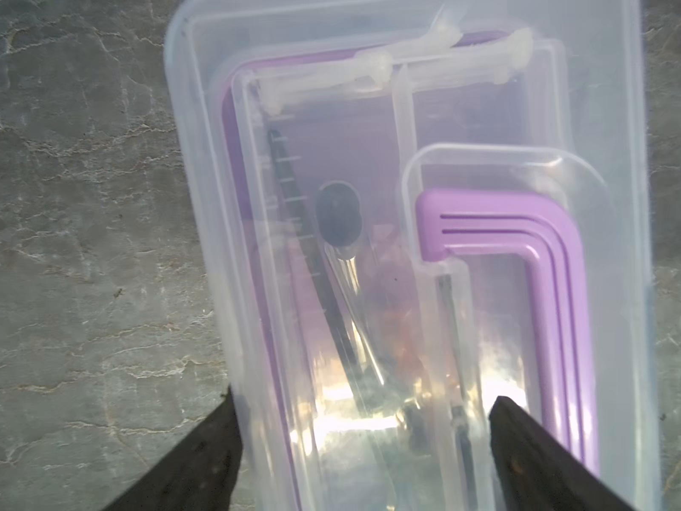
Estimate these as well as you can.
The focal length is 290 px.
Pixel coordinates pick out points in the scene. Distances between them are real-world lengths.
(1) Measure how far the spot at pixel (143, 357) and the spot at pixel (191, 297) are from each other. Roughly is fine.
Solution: 5 cm
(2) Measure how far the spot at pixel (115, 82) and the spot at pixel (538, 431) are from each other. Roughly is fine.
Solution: 27 cm
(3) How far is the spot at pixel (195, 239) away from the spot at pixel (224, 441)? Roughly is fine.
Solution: 15 cm
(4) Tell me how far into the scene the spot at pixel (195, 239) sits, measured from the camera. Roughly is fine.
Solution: 20 cm
